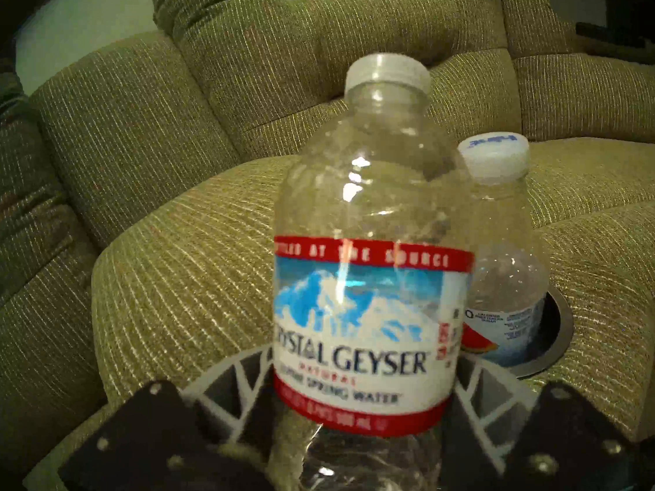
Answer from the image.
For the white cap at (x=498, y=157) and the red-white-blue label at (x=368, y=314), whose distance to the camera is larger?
white cap
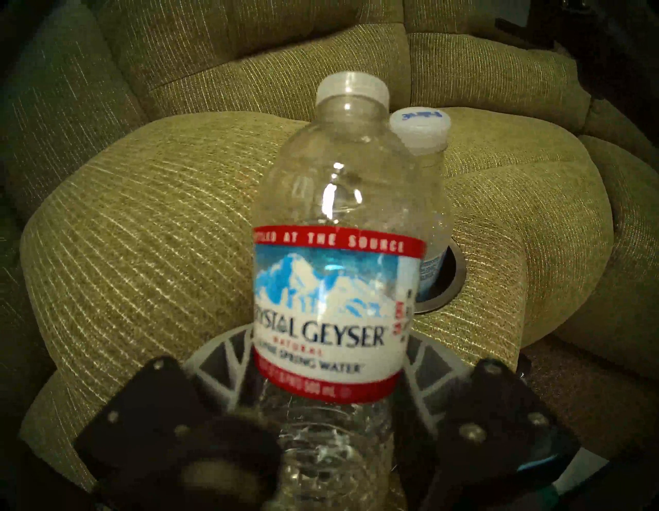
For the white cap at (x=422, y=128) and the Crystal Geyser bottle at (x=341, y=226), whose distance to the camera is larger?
white cap
